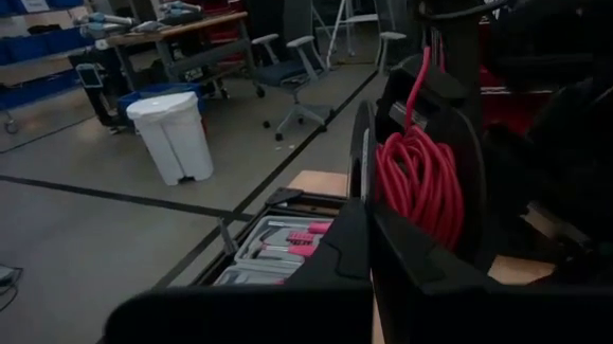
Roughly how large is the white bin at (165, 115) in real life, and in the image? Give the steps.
Physical size ≈ 61.8 cm
Edge pixels: (160, 96), (179, 179)
Apparent size = √((179 − 160)² + (179 − 96)²) = 85 px
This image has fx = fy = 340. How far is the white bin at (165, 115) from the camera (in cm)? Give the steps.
Distance from the camera = focal length × physical size ÷ apparent size = 340 × 61.8 ÷ 85 = 247.2 cm
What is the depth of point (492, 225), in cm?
13.2
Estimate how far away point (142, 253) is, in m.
1.907
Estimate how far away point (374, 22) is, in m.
5.253
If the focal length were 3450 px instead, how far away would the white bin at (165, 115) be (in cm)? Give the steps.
Distance from the camera = focal length × physical size ÷ apparent size = 3450 × 61.8 ÷ 85 = 2508.4 cm
